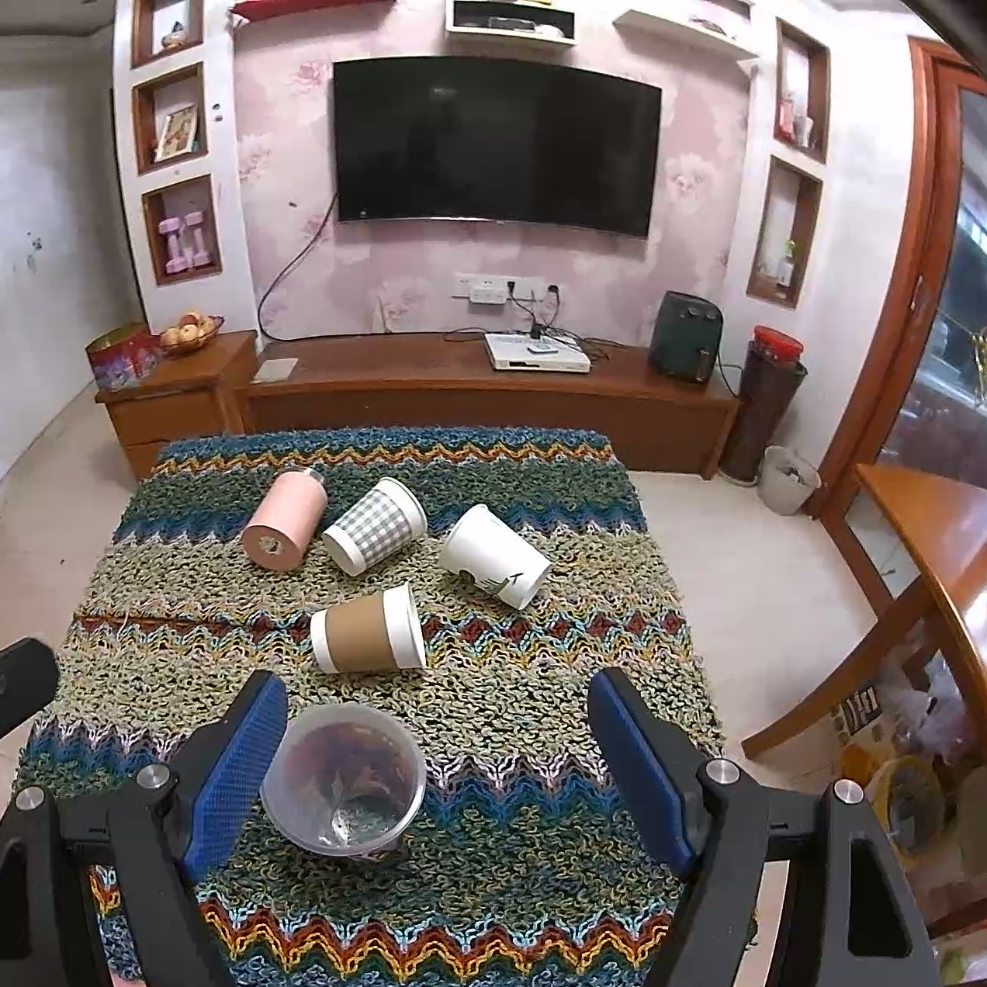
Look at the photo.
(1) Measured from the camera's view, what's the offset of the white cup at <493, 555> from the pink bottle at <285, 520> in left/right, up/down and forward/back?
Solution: 19.6 cm to the right, 3.4 cm down and 2.9 cm back
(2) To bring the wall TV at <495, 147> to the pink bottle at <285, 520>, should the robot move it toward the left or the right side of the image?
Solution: Left
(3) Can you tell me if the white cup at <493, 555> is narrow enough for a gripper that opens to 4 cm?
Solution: No
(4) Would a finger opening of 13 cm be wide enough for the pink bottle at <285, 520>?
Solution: Yes
